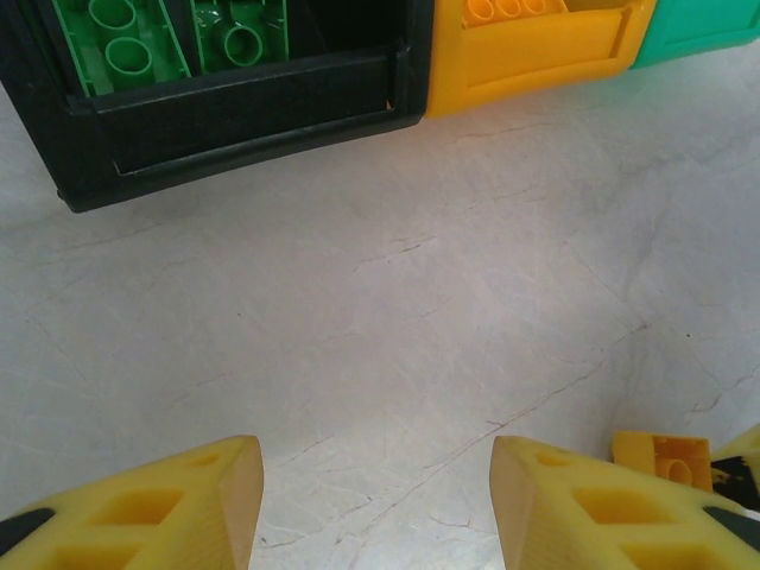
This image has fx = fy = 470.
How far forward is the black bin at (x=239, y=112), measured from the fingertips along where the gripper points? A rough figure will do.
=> About 8 cm along the axis.
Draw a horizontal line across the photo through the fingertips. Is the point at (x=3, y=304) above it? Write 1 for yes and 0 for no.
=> 1.
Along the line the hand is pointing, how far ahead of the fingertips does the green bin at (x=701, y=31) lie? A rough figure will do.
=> About 20 cm, forward only.
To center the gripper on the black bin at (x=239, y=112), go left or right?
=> That's left.
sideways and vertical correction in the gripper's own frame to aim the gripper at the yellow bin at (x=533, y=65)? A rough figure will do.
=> The gripper should go 6 cm right and 7 cm up.
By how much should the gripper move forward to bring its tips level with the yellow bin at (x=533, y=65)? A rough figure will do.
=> 14 cm or so.
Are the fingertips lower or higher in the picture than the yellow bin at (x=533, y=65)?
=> The fingertips are lower in the picture.
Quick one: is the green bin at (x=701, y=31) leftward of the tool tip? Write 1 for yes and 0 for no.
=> 0
